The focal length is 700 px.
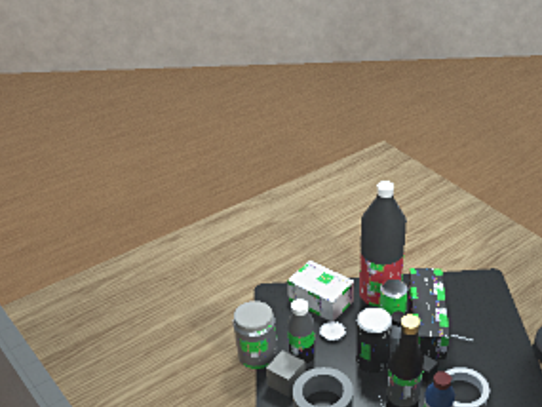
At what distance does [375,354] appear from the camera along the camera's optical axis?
1.285 metres

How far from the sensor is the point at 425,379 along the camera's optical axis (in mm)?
1287

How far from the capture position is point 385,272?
135.9 cm

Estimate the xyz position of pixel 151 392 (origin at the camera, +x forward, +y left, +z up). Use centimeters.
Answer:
(132.7, 22.4, -35.9)

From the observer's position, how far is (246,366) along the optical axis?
135.1 cm

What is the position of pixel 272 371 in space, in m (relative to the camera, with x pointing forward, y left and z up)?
(1.278, -0.003, -0.313)

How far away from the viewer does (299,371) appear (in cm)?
128.7

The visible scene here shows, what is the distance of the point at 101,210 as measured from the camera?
289.3cm

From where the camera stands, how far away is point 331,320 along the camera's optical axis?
56.68 inches

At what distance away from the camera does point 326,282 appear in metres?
1.456

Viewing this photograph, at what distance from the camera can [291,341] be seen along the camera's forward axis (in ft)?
4.293
